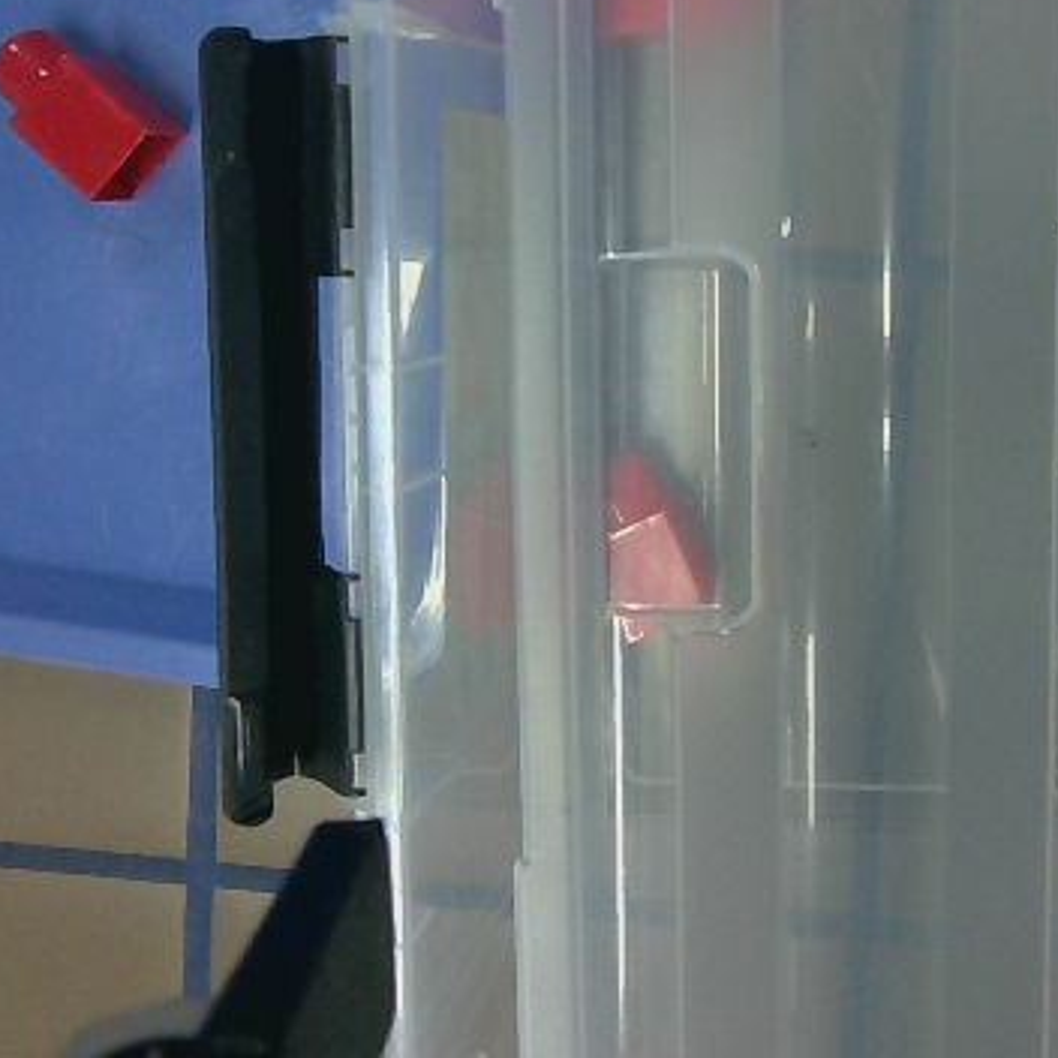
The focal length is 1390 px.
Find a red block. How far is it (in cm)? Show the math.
Location: (79, 112)
Edge pixels: (36, 153), (115, 70)
Size in the image = sqrt((115 - 36)^2 + (153 - 70)^2) = 115 px
True size: about 3.7 cm
Distance from the camera = focal length * true size / size in the image = 1390 * 3.7 / 115 = 44.7 cm
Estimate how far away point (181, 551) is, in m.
0.488
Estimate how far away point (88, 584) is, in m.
0.486
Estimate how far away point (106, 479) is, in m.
0.487
